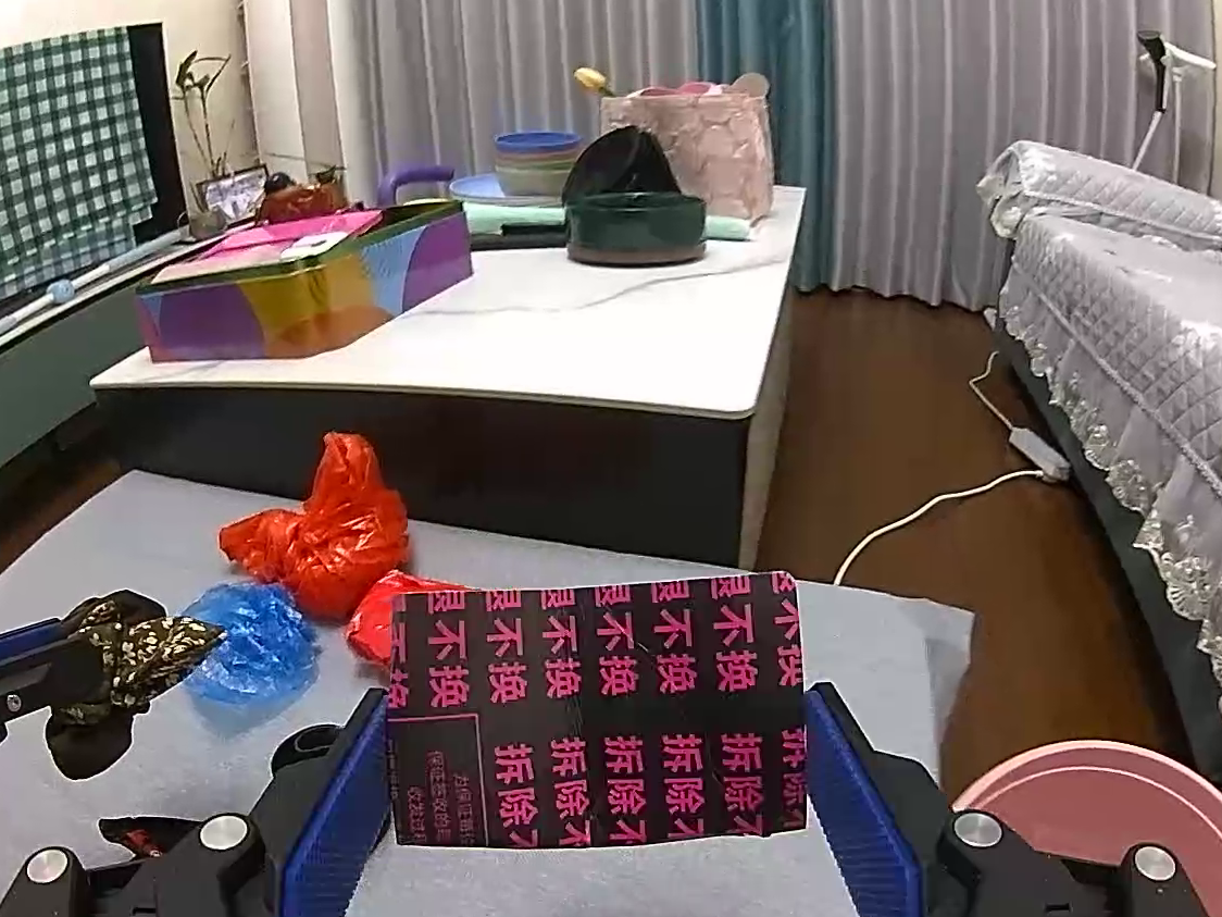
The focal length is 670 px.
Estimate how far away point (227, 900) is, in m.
0.062
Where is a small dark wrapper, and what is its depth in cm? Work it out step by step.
Pixel: (596, 715)
Endpoints: (588, 588), (602, 845)
Span in pixels = sqrt((602 - 588)^2 + (845 - 588)^2) = 257 px
Real span: about 4.6 cm
Depth = focal length * real span / span in pixels = 670 * 4.6 / 257 = 12.0 cm
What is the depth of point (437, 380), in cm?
38.6
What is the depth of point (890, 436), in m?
1.162
